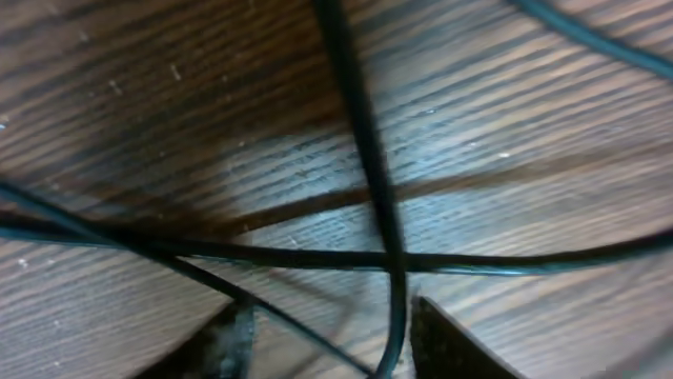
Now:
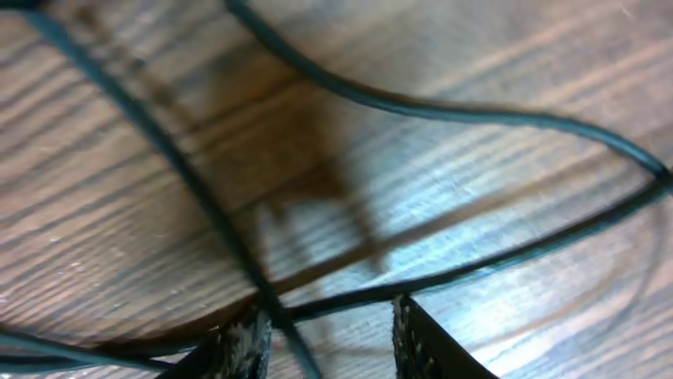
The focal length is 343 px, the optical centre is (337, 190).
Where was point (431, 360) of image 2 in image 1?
on the gripper
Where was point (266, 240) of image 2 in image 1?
[377, 83]
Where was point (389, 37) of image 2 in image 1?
out of view
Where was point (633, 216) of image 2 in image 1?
out of view
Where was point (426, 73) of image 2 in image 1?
out of view
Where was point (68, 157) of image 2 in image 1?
out of view
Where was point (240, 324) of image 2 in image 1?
on the gripper
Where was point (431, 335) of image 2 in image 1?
on the gripper
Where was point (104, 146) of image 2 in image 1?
out of view
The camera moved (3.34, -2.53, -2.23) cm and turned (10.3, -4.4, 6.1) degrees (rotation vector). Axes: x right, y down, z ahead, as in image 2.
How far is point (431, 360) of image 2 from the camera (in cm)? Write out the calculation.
In image 1: it moves with the camera, so can't triangulate
Depth by eye ≈ 6.2 cm
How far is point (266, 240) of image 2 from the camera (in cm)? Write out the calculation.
In image 1: (377, 83)
Lens distortion: small
Corrected for the turn = (377, 83) rotated by (-10.3, 4.4, -6.1) degrees = (394, 142)
Parallax in x = 394 − 266 = 128 px
Pixels from centre = 394 − 337 = 57 px
Depth = (focal length × move right − pixels from centre × move ahead) ÷ parallax = (343 × 3.34 − 57 × (-2.23)) ÷ 128 = (1145.62 − (-127.11)) ÷ 128 = 1272.73 ÷ 128 = 9.9 cm
